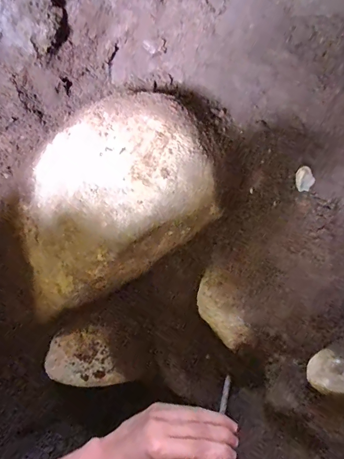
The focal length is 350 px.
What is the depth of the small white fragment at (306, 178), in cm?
44.6
